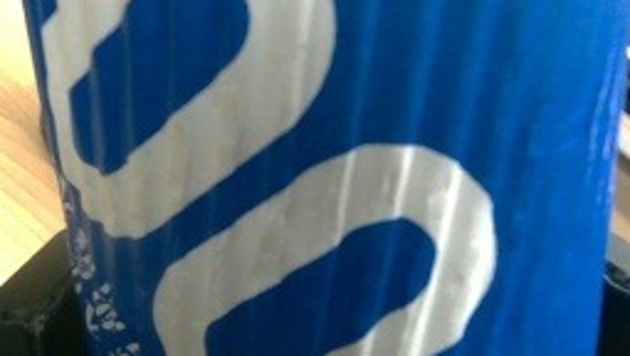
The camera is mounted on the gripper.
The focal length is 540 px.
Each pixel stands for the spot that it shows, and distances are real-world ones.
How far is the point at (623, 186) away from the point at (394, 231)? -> ~159.3cm
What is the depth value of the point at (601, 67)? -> ~4.8cm
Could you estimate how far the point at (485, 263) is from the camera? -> ~5.0cm
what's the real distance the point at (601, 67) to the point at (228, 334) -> ~4.1cm
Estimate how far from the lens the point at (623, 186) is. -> ~143.2cm
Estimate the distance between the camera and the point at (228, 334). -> ~5.0cm
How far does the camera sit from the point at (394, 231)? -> ~4.7cm
